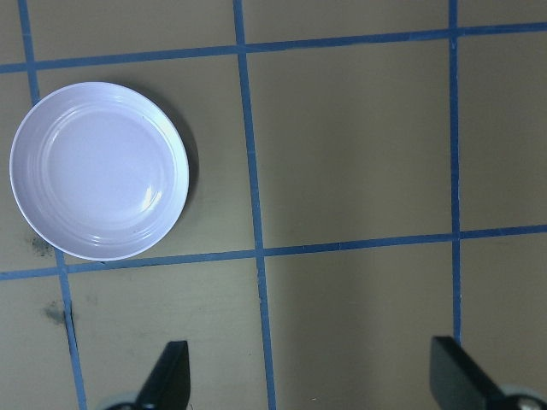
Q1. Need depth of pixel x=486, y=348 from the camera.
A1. around 0.506 m

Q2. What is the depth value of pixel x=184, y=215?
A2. around 0.476 m

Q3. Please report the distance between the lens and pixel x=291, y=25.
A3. around 0.450 m

